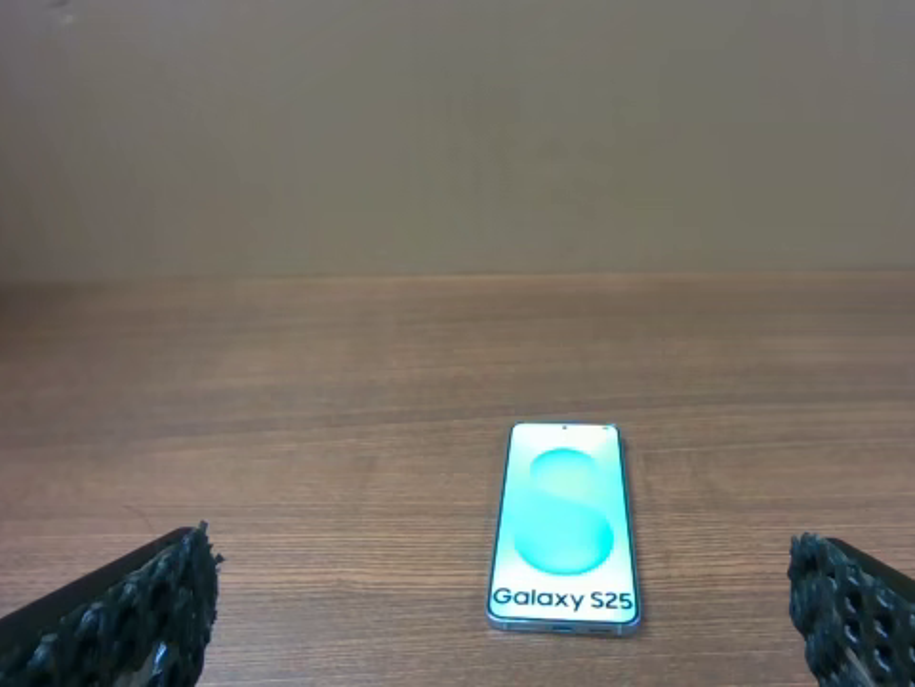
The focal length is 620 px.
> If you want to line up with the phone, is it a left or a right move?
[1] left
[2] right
[2]
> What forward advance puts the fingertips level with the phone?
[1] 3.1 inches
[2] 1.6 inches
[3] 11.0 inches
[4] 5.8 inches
[4]
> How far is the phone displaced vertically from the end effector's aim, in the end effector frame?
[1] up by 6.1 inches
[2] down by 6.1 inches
[2]
